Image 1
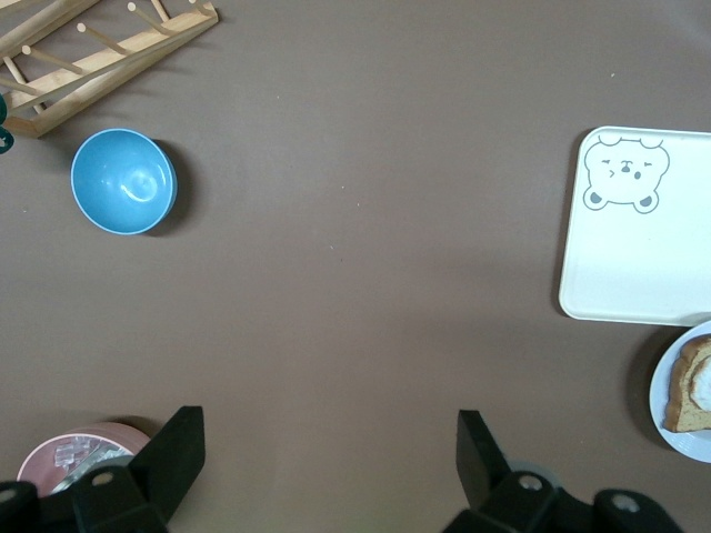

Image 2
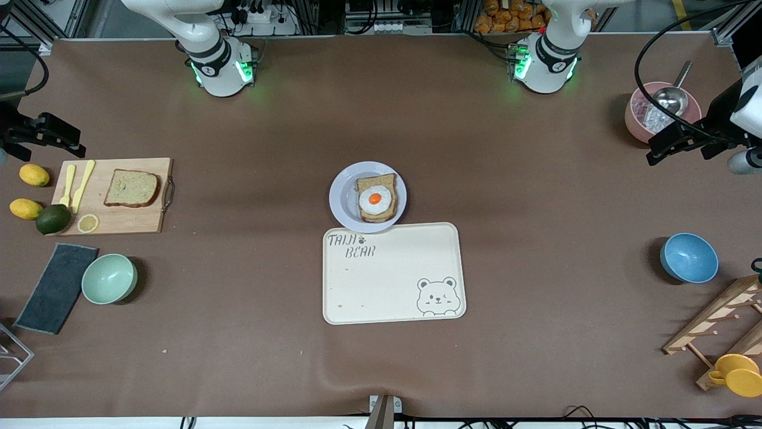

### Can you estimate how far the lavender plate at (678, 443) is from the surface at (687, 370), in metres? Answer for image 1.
0.124 m

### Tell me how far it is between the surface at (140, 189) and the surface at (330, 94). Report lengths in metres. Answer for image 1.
0.294 m

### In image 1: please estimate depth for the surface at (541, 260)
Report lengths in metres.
0.612 m

